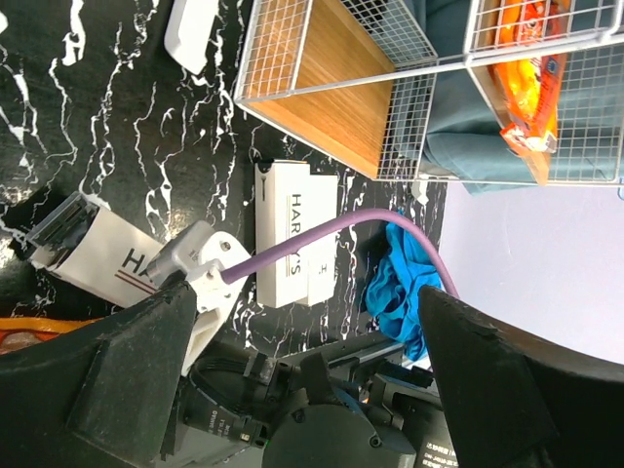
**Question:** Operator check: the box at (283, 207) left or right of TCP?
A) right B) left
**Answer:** B

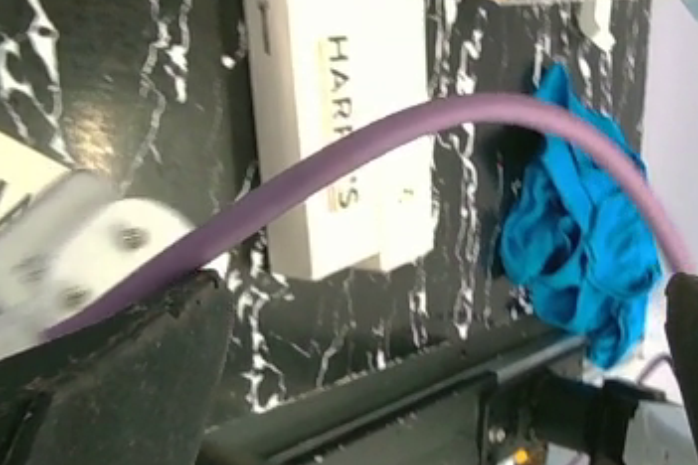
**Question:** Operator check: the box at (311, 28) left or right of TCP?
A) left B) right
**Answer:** A

